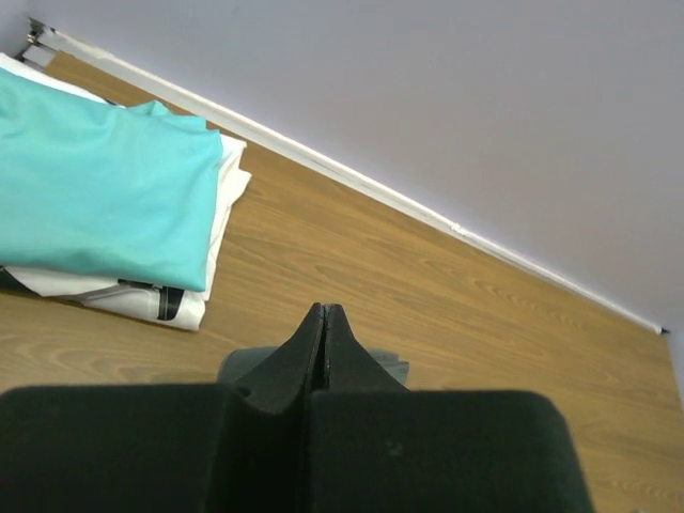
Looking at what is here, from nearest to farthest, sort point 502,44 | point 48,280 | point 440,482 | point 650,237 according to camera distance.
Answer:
point 440,482, point 48,280, point 502,44, point 650,237

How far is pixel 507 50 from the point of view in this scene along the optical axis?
1.377 ft

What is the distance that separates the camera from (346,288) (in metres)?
0.519

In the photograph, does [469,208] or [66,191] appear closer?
[66,191]

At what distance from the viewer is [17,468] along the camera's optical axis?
0.097 feet

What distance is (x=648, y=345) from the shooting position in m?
0.785

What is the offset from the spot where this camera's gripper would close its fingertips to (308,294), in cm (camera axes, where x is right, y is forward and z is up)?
(-3.6, 34.1, -2.0)

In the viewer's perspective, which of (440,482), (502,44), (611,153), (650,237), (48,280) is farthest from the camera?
(650,237)

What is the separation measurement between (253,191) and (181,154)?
12.3cm

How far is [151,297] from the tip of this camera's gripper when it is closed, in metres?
0.284

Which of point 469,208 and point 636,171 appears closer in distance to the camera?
point 636,171

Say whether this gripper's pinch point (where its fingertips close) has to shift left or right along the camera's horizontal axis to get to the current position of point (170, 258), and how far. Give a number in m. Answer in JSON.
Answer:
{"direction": "left", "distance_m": 0.145}

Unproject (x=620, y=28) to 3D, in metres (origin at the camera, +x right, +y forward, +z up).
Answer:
(0.256, 0.385, 0.217)

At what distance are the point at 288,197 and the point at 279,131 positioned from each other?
102mm

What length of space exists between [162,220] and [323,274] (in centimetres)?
20.2

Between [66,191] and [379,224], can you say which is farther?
[379,224]

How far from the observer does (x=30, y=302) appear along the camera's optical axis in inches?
14.17

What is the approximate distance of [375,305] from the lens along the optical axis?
0.529 metres

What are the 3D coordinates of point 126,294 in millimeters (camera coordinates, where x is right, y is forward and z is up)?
(-194, 369, -29)

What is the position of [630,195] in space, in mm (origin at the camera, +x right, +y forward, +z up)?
(383, 556, 89)

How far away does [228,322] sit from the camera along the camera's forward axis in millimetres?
435

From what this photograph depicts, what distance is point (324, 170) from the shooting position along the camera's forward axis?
581mm

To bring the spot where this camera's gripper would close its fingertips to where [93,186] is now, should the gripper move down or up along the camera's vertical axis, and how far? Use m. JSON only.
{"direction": "up", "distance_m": 0.084}

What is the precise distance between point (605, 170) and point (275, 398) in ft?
1.931

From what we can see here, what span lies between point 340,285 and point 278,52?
10.93 inches

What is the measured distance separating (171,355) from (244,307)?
87mm

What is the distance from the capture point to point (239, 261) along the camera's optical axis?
467 millimetres
